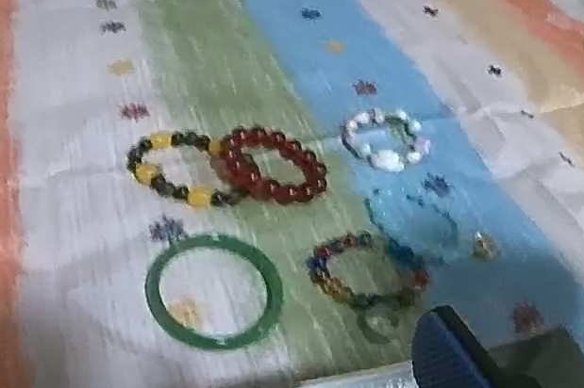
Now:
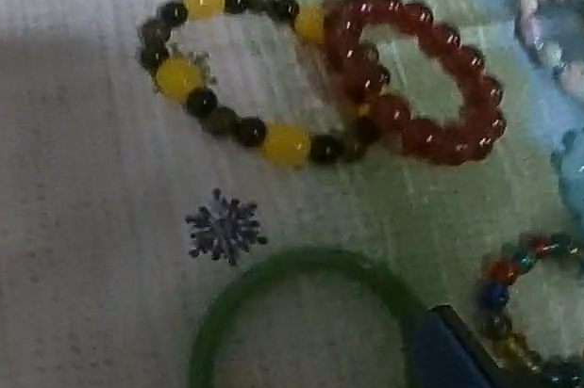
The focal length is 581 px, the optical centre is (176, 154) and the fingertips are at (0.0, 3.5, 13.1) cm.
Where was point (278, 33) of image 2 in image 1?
[200, 153]
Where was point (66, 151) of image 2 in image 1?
[90, 203]
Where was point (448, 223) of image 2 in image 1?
[289, 229]
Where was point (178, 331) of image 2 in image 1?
[143, 271]
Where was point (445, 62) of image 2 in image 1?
[295, 160]
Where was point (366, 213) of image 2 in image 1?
[241, 224]
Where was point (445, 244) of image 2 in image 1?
[288, 238]
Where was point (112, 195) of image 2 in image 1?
[113, 220]
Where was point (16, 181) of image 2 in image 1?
[65, 216]
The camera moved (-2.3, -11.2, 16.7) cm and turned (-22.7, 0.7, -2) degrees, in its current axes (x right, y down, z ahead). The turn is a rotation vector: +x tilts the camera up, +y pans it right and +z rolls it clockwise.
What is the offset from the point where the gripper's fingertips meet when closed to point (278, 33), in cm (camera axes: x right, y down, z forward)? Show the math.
In image 1: (200, 153)
Lens distortion: small
Corrected for the turn = (200, 153) rotated by (22.7, -0.7, 2) degrees = (199, -89)
Shift in y = -89 - 33 = -122 px
Pixels from centre = -89 - 154 = -243 px
Depth = (focal length * move down - pixels from centre * move ahead) / shift = (581 * (-11.2) - (-243) * 16.7) / (-122) = (-6507.2 - (-4058.1)) / (-122) = -2449.1 / (-122) = 20.1 cm
Right of the camera = (x - centre x) * depth / focal length = (278 - 176) * 20.1 / 581 = 3.5 cm
Down from the camera = (y - centre y) * depth / focal length = (33 - 154) * 20.1 / 581 = -4.2 cm
From the fingertips = (right, down, depth) - fingertips = (3.5, -4.2, 20.1) - (0.0, 3.5, 13.1) = (3.5, -7.7, 7.0) cm
Between the fingers? no
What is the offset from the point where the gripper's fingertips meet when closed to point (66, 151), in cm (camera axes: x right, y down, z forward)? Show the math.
In image 1: (90, 203)
Lens distortion: small
Corrected for the turn = (90, 203) rotated by (22.7, -0.7, 2) degrees = (81, -37)
Shift in y = -37 - 151 = -188 px
Pixels from centre = -37 - 154 = -191 px
Depth = (focal length * move down - pixels from centre * move ahead) / shift = (581 * (-11.2) - (-191) * 16.7) / (-188) = (-6507.2 - (-3189.7)) / (-188) = -3317.5 / (-188) = 17.6 cm
Right of the camera = (x - centre x) * depth / focal length = (66 - 176) * 17.6 / 581 = -3.3 cm
Down from the camera = (y - centre y) * depth / focal length = (151 - 154) * 17.6 / 581 = -0.1 cm
From the fingertips = (right, down, depth) - fingertips = (-3.3, -0.1, 17.6) - (0.0, 3.5, 13.1) = (-3.3, -3.6, 4.5) cm
Between the fingers? no
